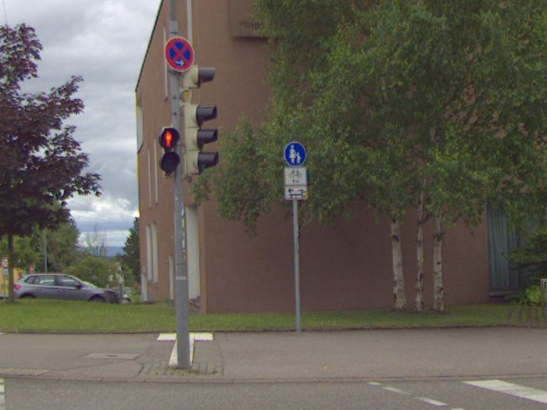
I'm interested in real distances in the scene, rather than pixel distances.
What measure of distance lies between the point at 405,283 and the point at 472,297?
1843 mm

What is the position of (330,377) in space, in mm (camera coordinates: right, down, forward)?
(640, 1894, 8763)

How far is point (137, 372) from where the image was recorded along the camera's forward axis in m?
8.77

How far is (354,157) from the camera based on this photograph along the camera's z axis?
14.6 m

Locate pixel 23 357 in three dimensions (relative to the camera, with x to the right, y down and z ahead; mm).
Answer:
(-3305, 1925, 9890)

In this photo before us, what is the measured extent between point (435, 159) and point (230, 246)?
7.10m

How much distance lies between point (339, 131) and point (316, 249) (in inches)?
238

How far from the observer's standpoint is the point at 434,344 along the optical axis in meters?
11.2

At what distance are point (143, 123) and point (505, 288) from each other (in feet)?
64.1

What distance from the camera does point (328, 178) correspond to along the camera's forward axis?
13.9m

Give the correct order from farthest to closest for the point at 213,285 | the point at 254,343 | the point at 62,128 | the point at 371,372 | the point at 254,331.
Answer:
1. the point at 62,128
2. the point at 213,285
3. the point at 254,331
4. the point at 254,343
5. the point at 371,372

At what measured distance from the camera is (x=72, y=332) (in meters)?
12.6

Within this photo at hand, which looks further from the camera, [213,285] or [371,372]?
[213,285]

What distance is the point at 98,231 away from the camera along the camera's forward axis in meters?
72.2

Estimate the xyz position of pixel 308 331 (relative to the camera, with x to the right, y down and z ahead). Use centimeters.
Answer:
(56, 203, 1279)

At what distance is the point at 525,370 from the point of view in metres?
9.40

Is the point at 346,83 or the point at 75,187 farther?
the point at 75,187

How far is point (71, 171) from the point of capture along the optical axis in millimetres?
20763

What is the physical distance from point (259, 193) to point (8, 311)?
577 centimetres

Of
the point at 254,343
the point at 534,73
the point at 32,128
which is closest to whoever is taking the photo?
the point at 254,343

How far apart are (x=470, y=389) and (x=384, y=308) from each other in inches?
327

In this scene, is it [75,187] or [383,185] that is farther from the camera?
[75,187]

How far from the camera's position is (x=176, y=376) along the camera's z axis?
8.66 m
